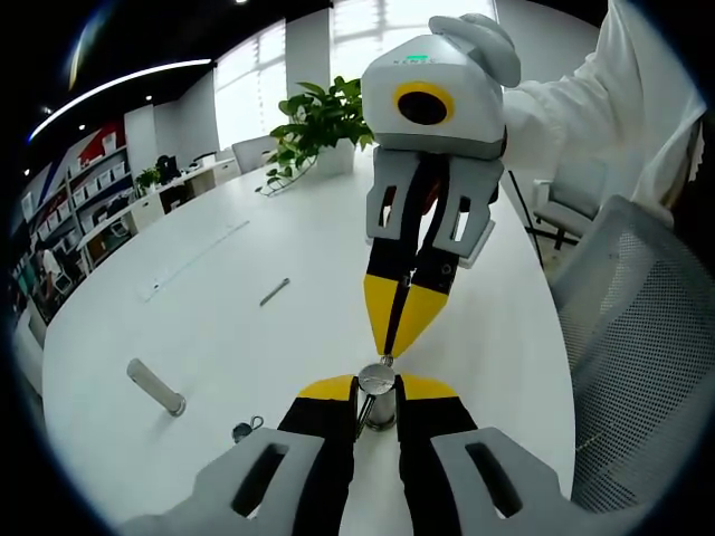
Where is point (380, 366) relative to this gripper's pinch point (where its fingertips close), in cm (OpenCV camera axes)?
(0.1, -0.6, 0.8)

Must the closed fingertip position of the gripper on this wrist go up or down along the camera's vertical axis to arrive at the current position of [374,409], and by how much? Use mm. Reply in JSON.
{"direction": "down", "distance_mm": 25}

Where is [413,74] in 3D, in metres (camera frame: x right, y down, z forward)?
(0.017, -0.082, 0.071)

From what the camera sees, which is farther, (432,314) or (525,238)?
(525,238)

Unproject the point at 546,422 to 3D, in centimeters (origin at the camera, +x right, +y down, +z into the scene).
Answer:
(14.2, 12.3, 12.2)

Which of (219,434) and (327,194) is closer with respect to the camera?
(219,434)

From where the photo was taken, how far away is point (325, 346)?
0.21 m

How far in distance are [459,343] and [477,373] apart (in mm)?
36

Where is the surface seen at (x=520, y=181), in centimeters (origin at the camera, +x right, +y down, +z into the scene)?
(139.5, -85.5, 178.7)

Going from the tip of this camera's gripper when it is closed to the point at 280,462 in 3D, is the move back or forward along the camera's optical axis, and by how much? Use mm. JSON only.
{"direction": "back", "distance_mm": 70}

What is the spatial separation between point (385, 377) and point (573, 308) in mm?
268

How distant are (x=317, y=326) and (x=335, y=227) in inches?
8.91

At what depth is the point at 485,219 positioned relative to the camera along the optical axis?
11.7cm

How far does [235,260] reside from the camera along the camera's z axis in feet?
1.10

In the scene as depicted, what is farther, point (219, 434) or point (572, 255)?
point (572, 255)

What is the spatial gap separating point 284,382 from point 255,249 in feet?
0.85

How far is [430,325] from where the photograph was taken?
0.730ft

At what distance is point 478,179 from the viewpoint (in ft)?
0.39

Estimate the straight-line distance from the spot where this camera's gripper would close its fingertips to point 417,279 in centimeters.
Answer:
6.0

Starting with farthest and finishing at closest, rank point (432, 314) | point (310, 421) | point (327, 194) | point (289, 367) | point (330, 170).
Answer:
point (330, 170) → point (327, 194) → point (289, 367) → point (432, 314) → point (310, 421)

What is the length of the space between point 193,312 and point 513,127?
39.1 centimetres

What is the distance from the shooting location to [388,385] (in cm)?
11.4

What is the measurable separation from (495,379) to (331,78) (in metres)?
2.86

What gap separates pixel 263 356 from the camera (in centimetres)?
19.5

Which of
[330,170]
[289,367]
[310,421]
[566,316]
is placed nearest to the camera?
[310,421]

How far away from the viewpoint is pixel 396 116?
9.7cm

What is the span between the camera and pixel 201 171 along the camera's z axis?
2.23 metres
